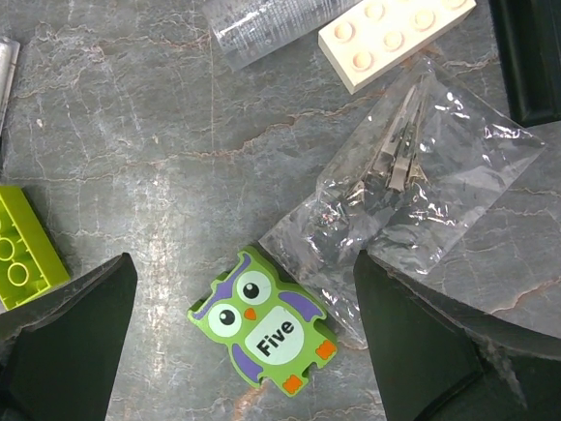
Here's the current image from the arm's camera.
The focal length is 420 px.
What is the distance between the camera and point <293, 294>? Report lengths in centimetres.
20.8 centimetres.

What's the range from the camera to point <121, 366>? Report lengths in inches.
9.3 inches.

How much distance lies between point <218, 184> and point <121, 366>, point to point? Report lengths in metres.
0.122 metres.

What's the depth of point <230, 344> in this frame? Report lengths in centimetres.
21.2 centimetres.

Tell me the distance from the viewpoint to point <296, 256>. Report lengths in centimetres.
21.4 centimetres.

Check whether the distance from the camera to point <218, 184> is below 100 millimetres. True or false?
False.

